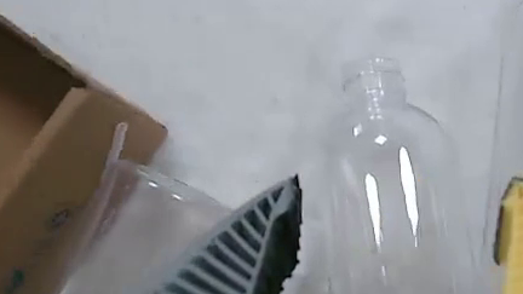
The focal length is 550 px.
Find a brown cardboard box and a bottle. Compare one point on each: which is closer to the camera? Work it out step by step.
Brown cardboard box: pixel (7, 87), depth ≈ 24.9 cm
Bottle: pixel (400, 259), depth ≈ 19.0 cm
Depths: 19.0 < 24.9
Closer: bottle
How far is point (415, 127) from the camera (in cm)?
20.4
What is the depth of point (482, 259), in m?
0.19
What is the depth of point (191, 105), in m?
0.22
